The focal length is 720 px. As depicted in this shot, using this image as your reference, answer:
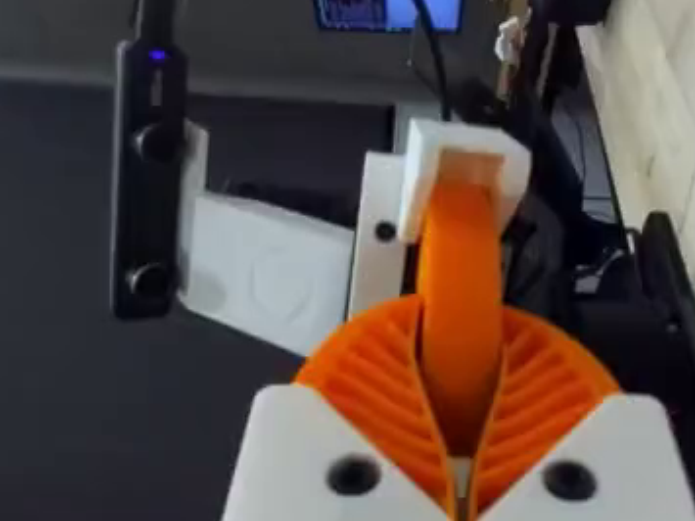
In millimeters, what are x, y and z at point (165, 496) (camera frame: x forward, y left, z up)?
(2441, 592, -781)

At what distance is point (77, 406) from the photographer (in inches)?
105.26

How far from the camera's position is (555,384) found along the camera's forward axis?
12.9 cm

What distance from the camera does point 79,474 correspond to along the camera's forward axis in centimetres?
251.0

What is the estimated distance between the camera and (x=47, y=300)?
2955mm

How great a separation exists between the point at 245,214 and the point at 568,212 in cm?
49.6

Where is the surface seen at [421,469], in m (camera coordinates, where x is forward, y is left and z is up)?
(0.113, -0.012, -0.033)

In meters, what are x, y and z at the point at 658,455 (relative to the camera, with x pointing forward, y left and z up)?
(0.108, -0.049, -0.031)

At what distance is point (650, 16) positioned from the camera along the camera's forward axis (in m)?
0.53

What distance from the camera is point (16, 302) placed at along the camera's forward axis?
9.715 ft

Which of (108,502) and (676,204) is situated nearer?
(676,204)

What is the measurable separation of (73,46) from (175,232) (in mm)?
3545

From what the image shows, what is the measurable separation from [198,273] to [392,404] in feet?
0.73

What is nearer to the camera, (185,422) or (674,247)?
(674,247)

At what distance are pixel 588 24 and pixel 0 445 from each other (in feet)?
8.31

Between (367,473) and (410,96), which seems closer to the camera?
(367,473)

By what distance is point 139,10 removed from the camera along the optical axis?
32.1 cm

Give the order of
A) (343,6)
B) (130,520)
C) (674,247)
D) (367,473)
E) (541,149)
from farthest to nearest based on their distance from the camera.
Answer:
(130,520) → (343,6) → (541,149) → (674,247) → (367,473)

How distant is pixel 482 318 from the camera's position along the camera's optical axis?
0.14 m

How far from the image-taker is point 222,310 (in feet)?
1.09

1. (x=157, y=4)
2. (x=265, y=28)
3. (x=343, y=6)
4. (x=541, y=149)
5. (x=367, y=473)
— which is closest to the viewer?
(x=367, y=473)

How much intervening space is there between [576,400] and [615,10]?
0.60 metres

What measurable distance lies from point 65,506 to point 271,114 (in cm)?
199.0
